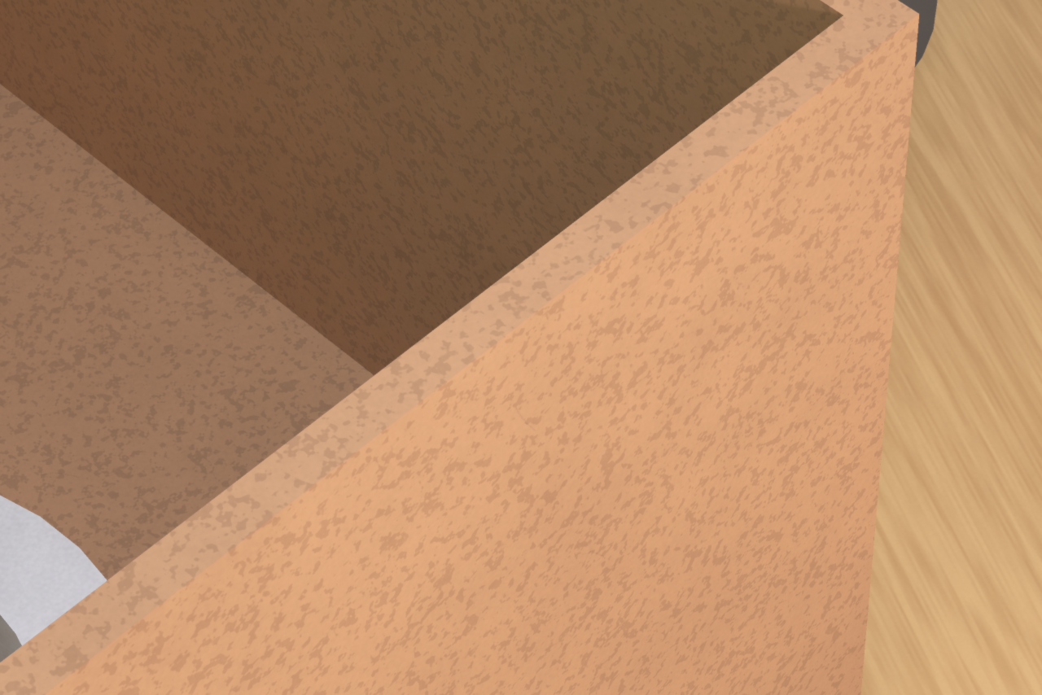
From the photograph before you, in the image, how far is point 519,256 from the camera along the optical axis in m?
0.559

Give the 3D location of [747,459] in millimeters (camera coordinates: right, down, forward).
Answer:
(33, 16, 489)

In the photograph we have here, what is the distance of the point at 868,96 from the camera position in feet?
1.486

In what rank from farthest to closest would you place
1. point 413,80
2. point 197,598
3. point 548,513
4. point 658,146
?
point 413,80
point 658,146
point 548,513
point 197,598

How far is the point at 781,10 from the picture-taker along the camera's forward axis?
46.1cm

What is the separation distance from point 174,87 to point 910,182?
0.148m

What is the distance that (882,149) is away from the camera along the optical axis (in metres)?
0.465

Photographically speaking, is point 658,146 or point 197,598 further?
point 658,146

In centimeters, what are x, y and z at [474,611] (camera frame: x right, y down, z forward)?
(-0.6, 3.6, 45.2)

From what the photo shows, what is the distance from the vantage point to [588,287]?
42.5 centimetres

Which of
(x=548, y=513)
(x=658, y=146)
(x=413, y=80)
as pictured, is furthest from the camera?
(x=413, y=80)

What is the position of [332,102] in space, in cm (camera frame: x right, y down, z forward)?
(-3.2, -4.2, 57.7)

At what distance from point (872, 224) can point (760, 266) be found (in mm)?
26

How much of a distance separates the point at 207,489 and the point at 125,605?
8.75 inches

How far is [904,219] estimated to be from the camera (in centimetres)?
65.5

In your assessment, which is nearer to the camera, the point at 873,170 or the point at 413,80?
the point at 873,170

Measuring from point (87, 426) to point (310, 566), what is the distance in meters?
0.219

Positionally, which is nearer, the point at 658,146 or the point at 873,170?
the point at 873,170

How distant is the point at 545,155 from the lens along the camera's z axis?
1.749 ft

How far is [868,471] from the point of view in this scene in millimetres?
524

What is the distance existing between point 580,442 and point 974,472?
18.4 centimetres

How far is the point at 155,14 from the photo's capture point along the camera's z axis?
0.609m

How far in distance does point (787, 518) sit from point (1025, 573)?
4.02 inches
